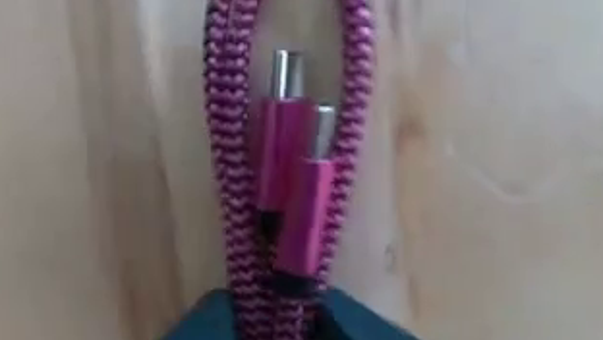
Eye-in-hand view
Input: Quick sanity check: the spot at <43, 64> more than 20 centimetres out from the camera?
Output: No.
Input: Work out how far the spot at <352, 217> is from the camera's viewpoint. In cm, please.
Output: Close to 8.9 centimetres.
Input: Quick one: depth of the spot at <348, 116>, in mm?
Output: 84 millimetres from the camera.
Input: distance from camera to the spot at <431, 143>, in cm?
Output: Roughly 8.6 centimetres from the viewpoint.
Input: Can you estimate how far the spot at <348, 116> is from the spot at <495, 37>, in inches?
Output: Somewhere around 0.8 inches.
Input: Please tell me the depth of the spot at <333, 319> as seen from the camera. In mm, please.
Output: The depth is 91 millimetres.
